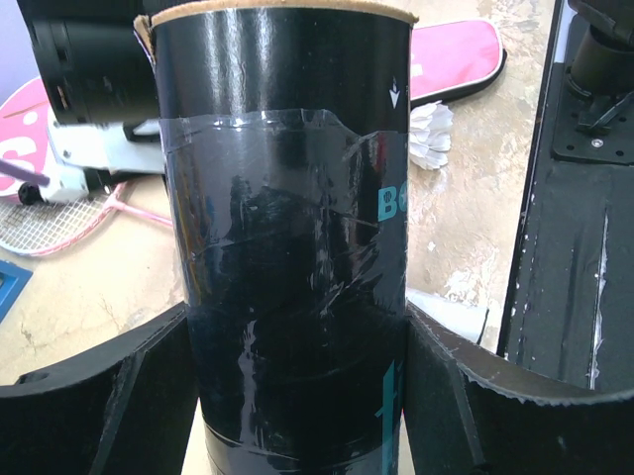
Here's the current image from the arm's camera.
Question: Can you tell how far the spot at (x=96, y=35) is from the camera? Report lengths in cm. Just the number.
Answer: 15.1

Question: Can you tell how far the spot at (x=581, y=353) is from the camera? Report lengths in cm. Just the number.
Answer: 29.5

Question: Determine whether the spot at (x=355, y=347) is positioned farther from the camera than the spot at (x=619, y=52). (Y/N)
Answer: N.

Question: From the camera's point of view, which is nearer: the spot at (x=325, y=75) or the spot at (x=35, y=283)?
Answer: spot at (x=325, y=75)

Question: Does the spot at (x=323, y=245) sit beyond the 20 centimeters mark from the camera? (Y/N)
Answer: N.

